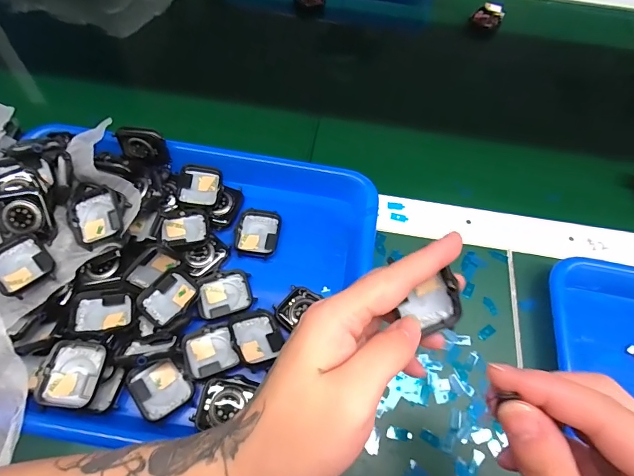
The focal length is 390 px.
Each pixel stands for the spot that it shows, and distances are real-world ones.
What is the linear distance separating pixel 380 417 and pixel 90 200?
0.931 ft

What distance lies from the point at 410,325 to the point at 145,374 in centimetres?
20.3

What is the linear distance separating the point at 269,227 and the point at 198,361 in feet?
0.417

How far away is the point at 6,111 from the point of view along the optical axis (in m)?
0.349

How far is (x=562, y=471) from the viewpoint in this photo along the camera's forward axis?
15.6cm

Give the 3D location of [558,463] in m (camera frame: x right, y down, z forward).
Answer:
(0.097, 0.090, 0.157)

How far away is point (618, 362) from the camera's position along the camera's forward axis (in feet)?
1.032

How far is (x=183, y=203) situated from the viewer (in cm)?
34.3

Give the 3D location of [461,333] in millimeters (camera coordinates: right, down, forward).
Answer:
(120, 79, 325)

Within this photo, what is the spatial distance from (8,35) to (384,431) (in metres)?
0.937

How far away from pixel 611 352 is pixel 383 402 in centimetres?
19.3

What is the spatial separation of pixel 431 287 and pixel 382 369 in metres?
0.068

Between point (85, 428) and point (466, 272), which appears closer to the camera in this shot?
point (85, 428)

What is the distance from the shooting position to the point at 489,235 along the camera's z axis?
37.0 cm

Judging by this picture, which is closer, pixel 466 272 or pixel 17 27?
pixel 466 272

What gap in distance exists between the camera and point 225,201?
0.355 m

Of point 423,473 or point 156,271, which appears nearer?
point 423,473

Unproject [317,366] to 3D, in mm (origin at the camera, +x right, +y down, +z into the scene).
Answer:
(0, 56, 171)

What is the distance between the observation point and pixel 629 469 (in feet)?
0.476

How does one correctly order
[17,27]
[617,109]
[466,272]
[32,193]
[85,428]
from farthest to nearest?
[617,109], [17,27], [466,272], [32,193], [85,428]

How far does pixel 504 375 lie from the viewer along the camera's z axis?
0.172 m

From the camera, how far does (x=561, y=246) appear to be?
1.197ft

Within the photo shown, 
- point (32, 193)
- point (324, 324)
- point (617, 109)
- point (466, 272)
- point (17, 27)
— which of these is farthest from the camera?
point (617, 109)
